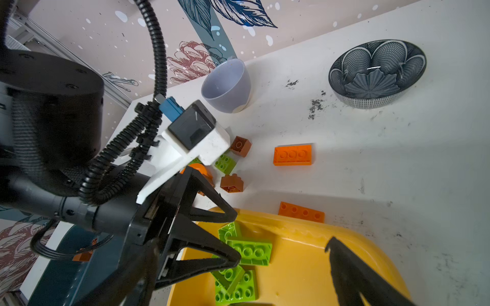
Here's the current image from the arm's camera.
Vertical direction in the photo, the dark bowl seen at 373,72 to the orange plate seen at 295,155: down.
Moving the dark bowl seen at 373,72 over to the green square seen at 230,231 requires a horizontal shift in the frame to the left.
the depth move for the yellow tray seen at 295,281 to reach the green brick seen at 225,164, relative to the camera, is farther
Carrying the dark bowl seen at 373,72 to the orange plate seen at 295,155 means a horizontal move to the left in the frame.
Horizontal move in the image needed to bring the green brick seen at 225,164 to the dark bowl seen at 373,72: right.
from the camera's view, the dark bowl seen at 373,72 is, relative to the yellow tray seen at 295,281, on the right.
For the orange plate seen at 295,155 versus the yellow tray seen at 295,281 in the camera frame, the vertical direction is up.
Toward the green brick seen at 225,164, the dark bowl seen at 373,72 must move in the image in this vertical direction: down.
